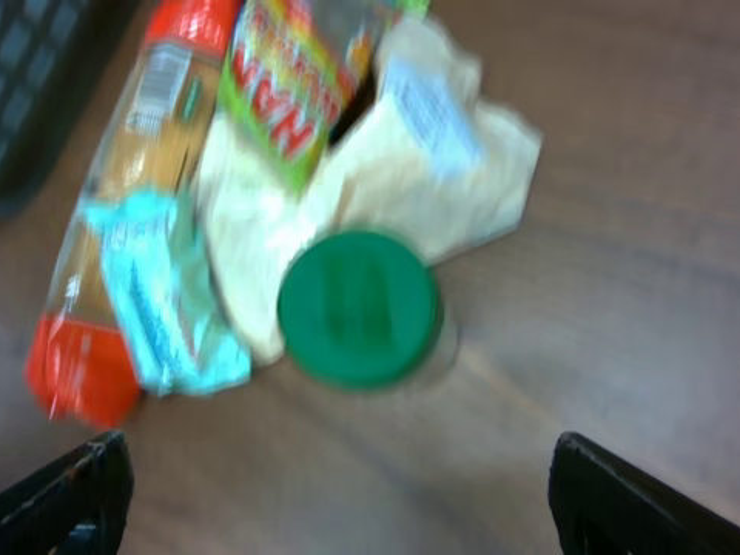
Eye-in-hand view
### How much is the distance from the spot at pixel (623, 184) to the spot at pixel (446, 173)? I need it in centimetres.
about 9.5 cm

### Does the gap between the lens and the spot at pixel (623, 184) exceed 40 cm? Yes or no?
no

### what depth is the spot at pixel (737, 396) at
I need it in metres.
about 0.230 m

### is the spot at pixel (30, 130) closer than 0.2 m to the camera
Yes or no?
no

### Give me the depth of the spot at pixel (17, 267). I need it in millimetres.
about 363 mm

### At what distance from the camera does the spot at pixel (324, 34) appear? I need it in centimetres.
about 25.7 cm

